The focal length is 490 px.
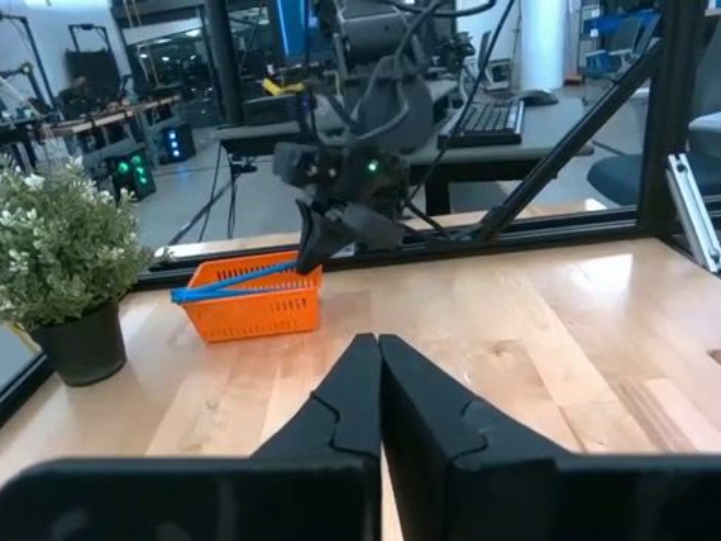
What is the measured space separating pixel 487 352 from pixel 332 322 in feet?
0.566

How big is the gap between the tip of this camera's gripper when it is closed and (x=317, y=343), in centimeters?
40.5

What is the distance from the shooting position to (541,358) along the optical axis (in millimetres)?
442

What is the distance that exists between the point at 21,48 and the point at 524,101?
4.504m

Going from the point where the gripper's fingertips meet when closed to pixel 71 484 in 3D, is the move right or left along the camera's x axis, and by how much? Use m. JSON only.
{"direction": "left", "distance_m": 0.025}

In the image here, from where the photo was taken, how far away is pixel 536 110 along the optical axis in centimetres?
125.1

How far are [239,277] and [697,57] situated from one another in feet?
1.890

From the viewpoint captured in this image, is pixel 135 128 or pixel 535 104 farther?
pixel 135 128

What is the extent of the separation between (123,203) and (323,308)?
0.245m

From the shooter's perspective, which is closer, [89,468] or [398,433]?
[89,468]

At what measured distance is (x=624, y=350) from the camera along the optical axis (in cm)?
44.1

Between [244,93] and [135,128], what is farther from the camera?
[135,128]

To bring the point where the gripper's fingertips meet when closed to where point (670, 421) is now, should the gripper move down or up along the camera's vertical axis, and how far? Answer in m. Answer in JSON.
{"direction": "down", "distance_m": 0.089}

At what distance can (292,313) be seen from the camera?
1.689 ft

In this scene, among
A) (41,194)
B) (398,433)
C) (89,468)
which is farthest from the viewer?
(41,194)

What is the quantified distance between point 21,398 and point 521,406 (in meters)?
0.470

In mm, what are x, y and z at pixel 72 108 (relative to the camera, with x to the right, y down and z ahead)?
(-2601, -1461, 4247)

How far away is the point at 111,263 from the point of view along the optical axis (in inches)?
16.82

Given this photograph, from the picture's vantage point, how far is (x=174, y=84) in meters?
4.772

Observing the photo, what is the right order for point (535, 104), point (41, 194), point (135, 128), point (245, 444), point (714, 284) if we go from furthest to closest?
point (135, 128), point (535, 104), point (714, 284), point (41, 194), point (245, 444)

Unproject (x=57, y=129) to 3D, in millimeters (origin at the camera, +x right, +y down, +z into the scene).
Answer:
(-2492, -1157, 3858)

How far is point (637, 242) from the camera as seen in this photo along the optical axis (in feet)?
2.109

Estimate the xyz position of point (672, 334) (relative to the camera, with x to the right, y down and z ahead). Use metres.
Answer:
(0.284, 0.058, 0.454)

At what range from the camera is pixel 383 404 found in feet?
0.277

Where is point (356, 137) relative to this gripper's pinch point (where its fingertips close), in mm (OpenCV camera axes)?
(-8, -141, 334)

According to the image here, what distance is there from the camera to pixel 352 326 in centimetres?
53.2

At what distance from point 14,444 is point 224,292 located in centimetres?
23.1
